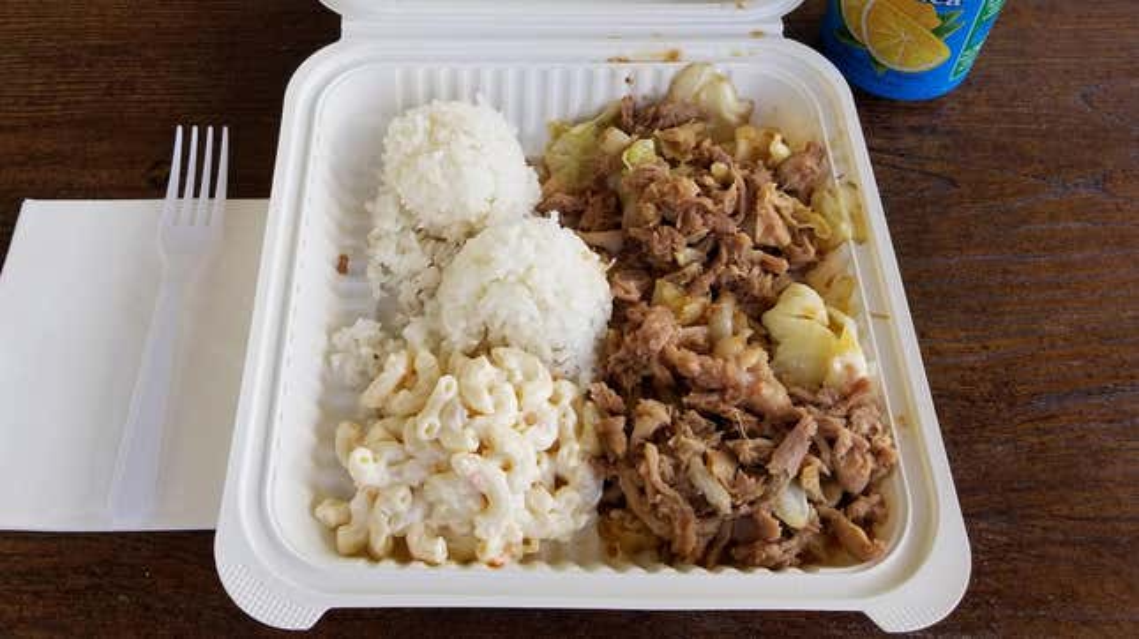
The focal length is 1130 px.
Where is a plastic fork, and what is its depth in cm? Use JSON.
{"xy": [165, 325], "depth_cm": 41.9}
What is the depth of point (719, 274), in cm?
41.2
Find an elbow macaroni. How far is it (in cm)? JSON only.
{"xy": [463, 461], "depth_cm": 35.8}
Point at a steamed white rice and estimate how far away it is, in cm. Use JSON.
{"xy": [527, 295], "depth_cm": 39.8}
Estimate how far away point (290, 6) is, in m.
0.54
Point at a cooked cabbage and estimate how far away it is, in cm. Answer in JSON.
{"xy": [813, 341], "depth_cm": 38.9}
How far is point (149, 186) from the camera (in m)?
0.47
